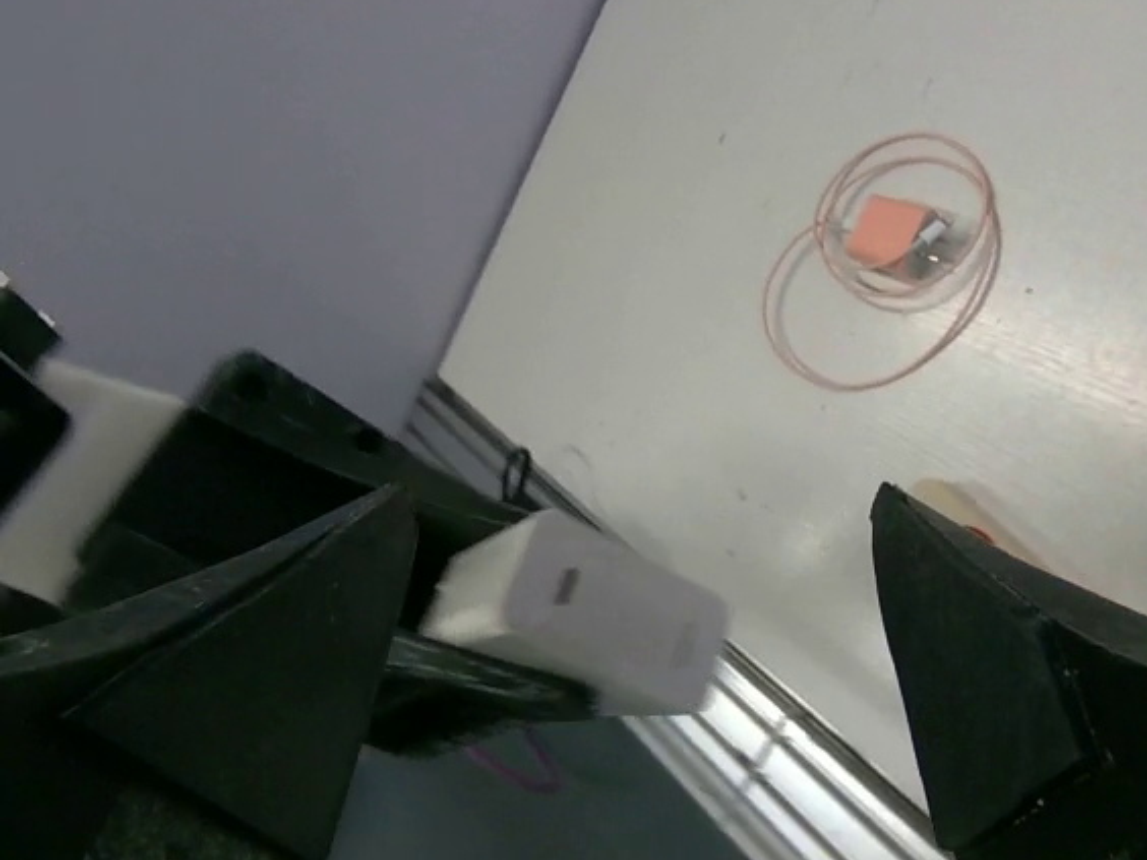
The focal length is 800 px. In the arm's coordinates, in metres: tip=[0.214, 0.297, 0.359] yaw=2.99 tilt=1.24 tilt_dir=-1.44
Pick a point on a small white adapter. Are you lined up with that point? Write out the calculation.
Small white adapter: at (550, 594)
Spot straight below the gripper: (1104, 579)
Error right in the image ≈ -0.032 m
Error up in the image ≈ -0.016 m
Image right, in the arm's axes = (cos(yaw), sin(yaw)) = (cos(2.99), sin(2.99)) = (-0.989, 0.151)
Image up, in the arm's axes = (-sin(yaw), cos(yaw)) = (-0.151, -0.989)
Move = error right × image right + error up × image up = -0.032 × (-0.989, 0.151) + (-0.016) × (-0.151, -0.989) = (0.034, 0.011) m
Target = tip + move = (0.214, 0.297) + (0.034, 0.011) = (0.248, 0.308) m
Distance to move = √(0.034² + 0.011²) = 0.036 m
Lined up (within 0.02 m)? 0.036 ≥ 0.02, so no
